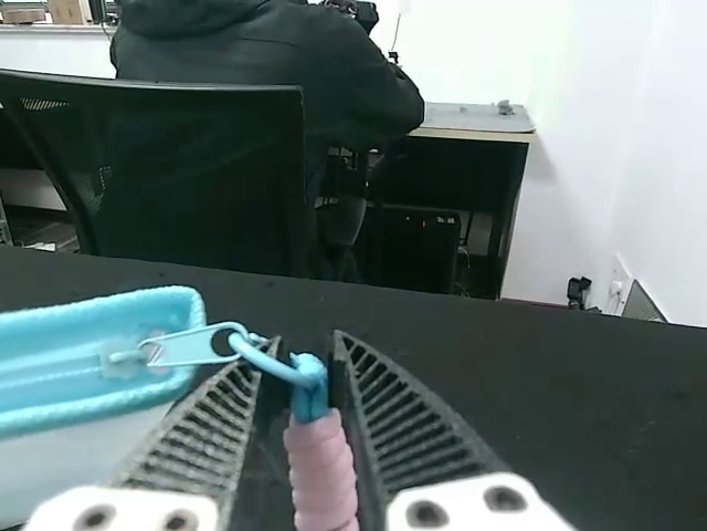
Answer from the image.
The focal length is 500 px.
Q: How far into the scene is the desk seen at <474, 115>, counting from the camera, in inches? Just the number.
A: 58.2
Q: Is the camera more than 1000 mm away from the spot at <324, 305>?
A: No.
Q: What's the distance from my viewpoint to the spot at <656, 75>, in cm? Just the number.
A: 110.0
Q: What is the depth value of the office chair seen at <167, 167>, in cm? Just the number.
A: 69.5
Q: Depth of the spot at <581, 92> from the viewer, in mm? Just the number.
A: 1402
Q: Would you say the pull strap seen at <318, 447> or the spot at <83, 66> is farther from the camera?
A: spot at <83, 66>
